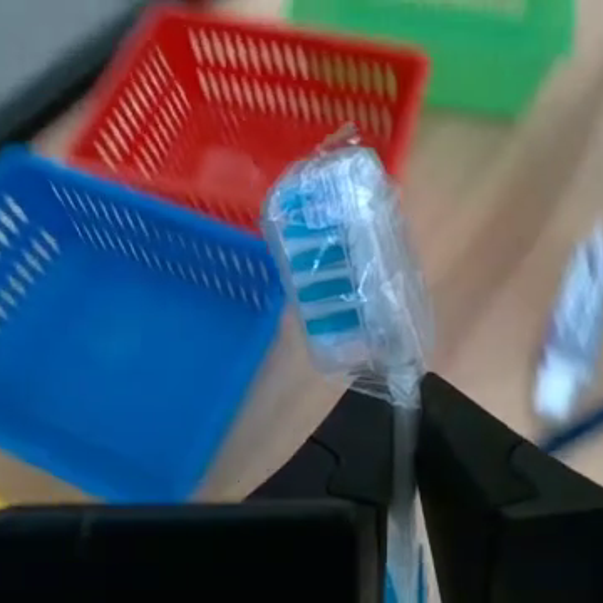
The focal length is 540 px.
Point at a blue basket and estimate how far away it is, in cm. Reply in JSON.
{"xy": [69, 325], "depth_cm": 27.0}
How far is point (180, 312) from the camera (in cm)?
27.1
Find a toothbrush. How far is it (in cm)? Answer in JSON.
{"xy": [330, 211], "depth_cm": 9.0}
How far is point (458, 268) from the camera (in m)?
0.28
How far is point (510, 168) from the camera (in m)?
0.31
